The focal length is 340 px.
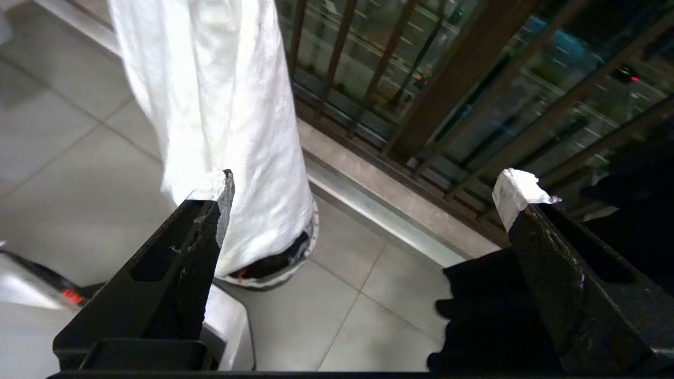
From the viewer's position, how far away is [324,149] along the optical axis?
1.126 meters

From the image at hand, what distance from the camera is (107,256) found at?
1.077m

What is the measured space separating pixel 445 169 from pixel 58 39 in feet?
5.224

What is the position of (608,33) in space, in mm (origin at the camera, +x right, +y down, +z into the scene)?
(473, -274, 589)

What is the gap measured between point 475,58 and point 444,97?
0.130m

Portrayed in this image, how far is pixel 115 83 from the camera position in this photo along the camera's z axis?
132.7cm

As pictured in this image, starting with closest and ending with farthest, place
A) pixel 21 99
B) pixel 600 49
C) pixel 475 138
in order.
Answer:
pixel 600 49
pixel 475 138
pixel 21 99

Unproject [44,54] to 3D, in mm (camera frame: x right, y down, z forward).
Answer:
(-1157, -537, 1337)

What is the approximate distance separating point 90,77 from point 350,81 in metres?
1.063

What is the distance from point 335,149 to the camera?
3.701ft

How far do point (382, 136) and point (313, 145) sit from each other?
22.8 centimetres

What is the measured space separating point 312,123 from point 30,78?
3.674 ft

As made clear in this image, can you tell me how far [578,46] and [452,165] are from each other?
1.444 ft

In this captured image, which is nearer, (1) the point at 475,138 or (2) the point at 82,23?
(1) the point at 475,138

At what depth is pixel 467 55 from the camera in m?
0.726

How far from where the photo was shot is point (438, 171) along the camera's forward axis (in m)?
1.037

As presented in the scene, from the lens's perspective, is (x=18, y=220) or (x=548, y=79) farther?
(x=18, y=220)

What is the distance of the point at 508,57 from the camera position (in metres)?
0.698

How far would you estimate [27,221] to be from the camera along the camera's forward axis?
3.574ft

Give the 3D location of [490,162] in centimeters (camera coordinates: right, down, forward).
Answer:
(40.6, -7.4, 90.3)

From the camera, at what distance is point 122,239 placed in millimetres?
1102

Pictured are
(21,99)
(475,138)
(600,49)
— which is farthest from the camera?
(21,99)

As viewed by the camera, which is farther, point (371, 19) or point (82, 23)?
point (82, 23)
